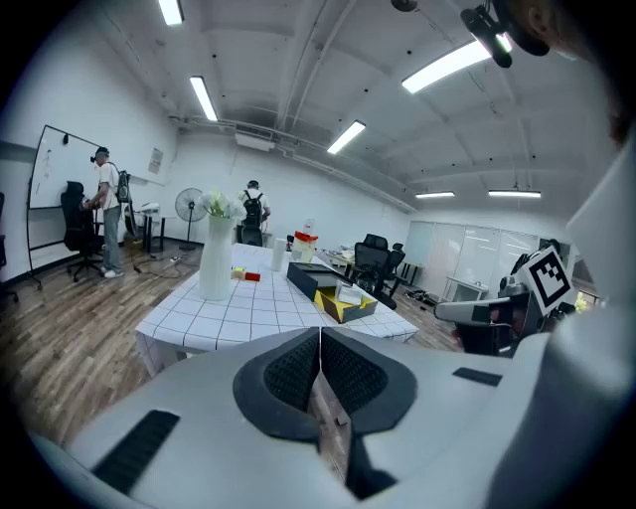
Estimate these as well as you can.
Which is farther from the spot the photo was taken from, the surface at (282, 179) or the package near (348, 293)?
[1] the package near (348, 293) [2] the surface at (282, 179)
[2] the surface at (282, 179)
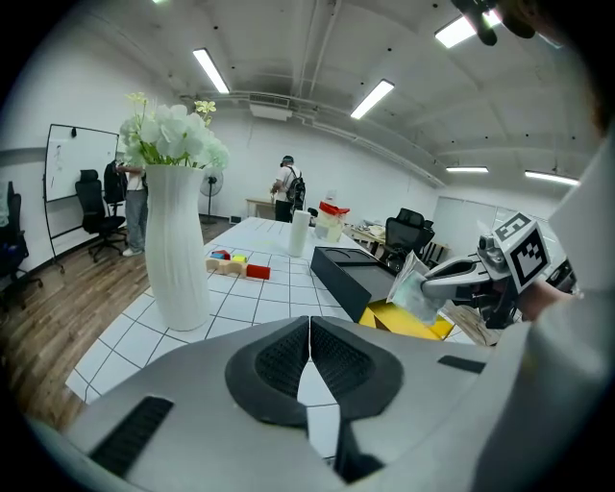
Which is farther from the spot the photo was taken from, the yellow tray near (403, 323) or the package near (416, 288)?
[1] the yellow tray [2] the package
[1] the yellow tray
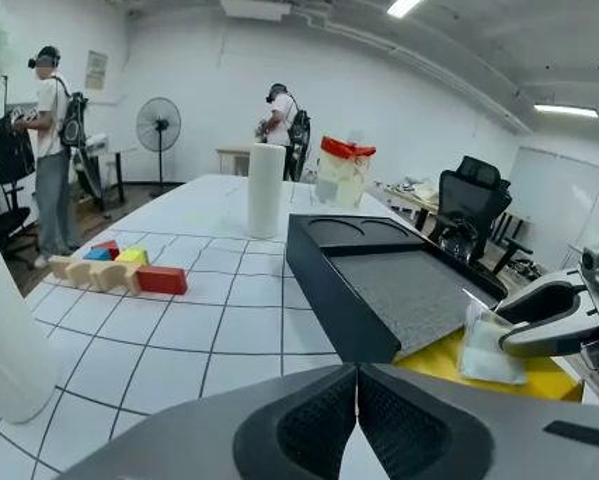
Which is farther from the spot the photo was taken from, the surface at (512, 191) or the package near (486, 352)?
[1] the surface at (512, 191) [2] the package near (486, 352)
[1] the surface at (512, 191)
